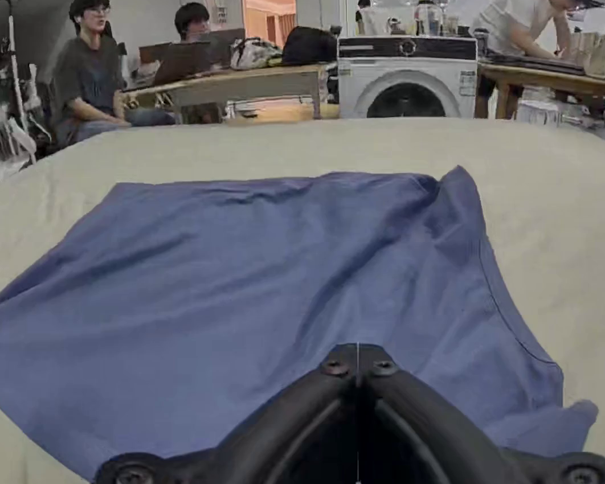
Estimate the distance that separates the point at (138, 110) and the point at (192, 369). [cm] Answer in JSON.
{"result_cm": 173.4}
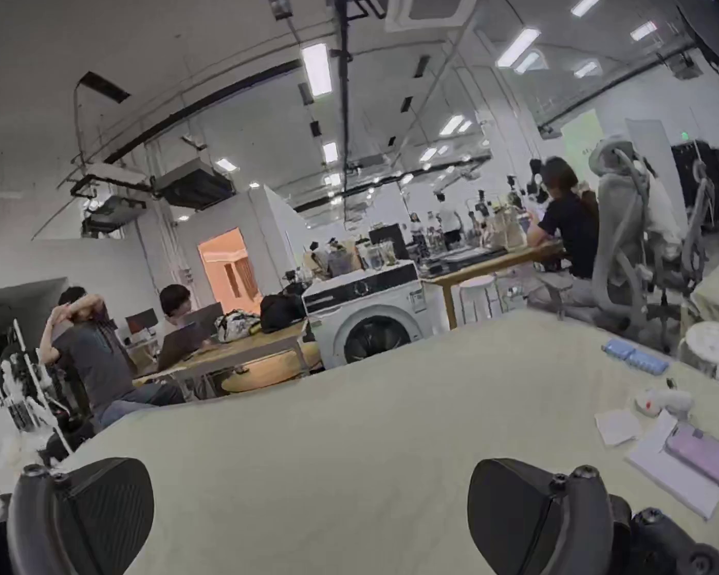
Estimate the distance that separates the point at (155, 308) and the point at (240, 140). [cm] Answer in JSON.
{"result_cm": 500.7}
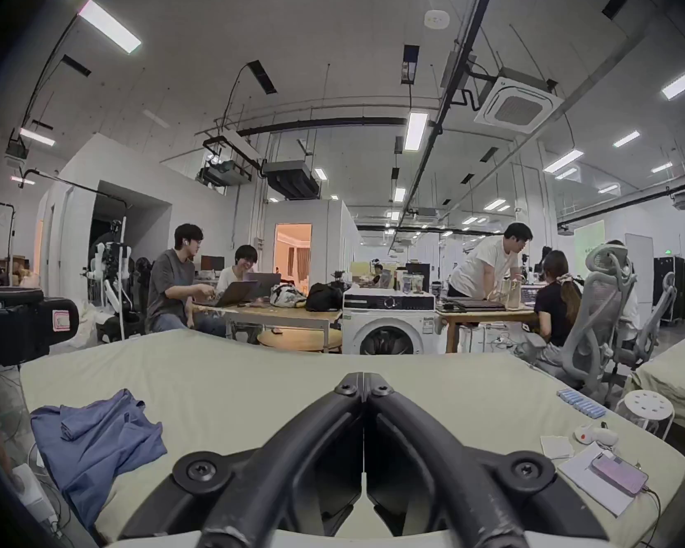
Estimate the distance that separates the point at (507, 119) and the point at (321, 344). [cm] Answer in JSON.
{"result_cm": 374.4}
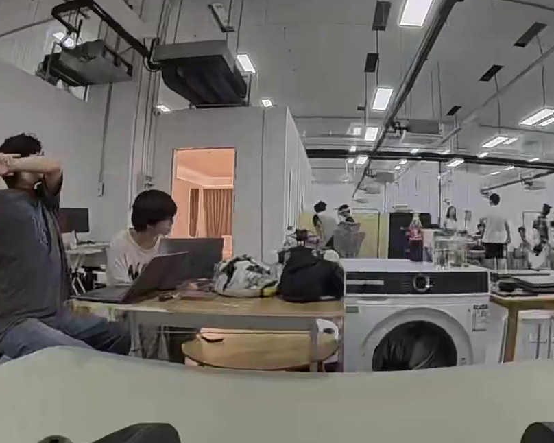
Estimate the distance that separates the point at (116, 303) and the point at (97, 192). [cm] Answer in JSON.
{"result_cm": 530.3}
